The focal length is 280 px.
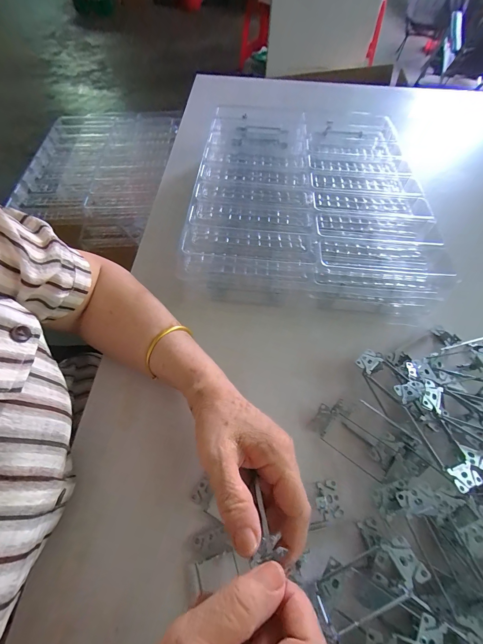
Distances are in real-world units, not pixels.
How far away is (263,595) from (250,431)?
9.5 cm

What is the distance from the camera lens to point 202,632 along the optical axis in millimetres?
150

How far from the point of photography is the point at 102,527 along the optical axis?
0.274 m

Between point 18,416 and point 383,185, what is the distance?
1.806 feet

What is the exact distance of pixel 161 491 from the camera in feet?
0.952

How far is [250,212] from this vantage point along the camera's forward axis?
0.421m

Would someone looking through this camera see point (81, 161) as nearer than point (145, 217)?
No

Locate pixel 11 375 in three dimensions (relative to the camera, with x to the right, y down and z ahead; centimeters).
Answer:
(-15.6, 3.7, 19.1)

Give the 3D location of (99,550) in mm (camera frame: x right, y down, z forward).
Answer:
(-133, 215, 264)

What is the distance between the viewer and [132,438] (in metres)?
0.318

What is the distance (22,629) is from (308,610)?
0.815 feet

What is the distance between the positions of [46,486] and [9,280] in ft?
0.532

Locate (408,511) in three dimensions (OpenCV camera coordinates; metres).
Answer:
(0.150, 0.170, 0.251)

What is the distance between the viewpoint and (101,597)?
244 mm

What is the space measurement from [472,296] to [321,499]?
0.693m

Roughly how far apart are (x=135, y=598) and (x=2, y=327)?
0.252 meters

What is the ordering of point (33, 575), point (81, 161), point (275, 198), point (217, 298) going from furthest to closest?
1. point (81, 161)
2. point (275, 198)
3. point (217, 298)
4. point (33, 575)

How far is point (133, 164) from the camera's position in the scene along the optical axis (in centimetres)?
73.0

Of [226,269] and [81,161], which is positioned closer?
[226,269]

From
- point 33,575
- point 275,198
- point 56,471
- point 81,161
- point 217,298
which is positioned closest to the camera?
point 56,471

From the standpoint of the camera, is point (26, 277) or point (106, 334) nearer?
point (26, 277)

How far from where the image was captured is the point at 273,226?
0.408 meters

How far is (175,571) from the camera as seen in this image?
25.1 centimetres
